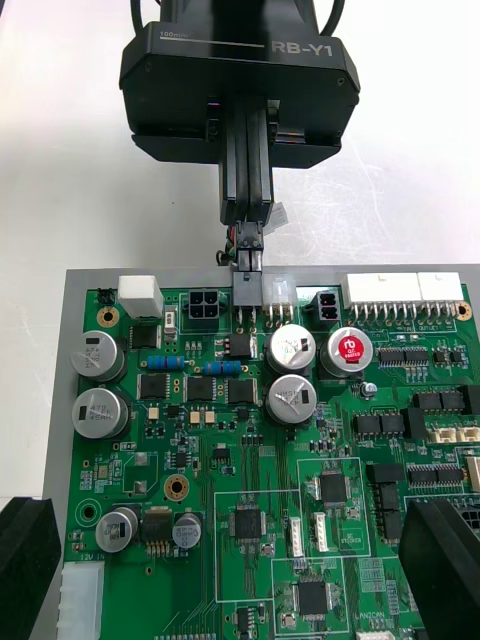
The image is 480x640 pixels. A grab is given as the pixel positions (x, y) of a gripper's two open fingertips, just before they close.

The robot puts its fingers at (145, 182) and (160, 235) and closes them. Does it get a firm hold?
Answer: No

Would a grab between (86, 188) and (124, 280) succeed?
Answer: No

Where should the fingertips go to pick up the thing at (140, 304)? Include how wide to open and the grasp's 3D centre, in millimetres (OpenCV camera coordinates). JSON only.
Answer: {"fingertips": [[129, 347], [148, 261]], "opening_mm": 43, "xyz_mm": [-43, -8, 179]}

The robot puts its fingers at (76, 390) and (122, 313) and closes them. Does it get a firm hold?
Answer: No

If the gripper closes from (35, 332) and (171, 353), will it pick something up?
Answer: Yes

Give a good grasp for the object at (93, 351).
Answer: [[34, 368], [158, 356]]

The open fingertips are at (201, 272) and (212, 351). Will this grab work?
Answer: Yes

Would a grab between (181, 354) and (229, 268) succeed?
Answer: No

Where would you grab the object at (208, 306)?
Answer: [[200, 280], [209, 342]]

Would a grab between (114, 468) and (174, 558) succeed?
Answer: No

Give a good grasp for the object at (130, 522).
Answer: [[106, 479], [131, 581]]

